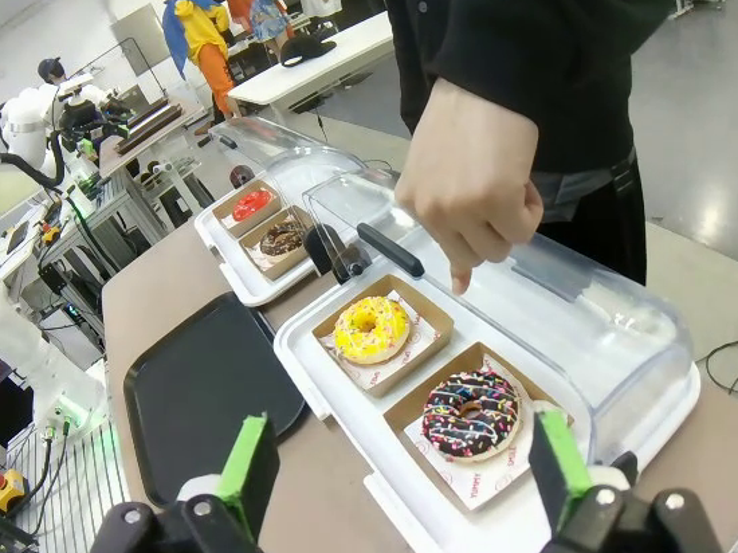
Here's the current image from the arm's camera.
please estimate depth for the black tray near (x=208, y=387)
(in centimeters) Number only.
65.3
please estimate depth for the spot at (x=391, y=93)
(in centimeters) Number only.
354.8
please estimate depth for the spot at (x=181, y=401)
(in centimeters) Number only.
65.3
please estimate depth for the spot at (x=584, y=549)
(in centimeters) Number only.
7.4
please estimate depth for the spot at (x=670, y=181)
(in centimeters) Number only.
168.8
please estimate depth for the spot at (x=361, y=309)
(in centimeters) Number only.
59.4
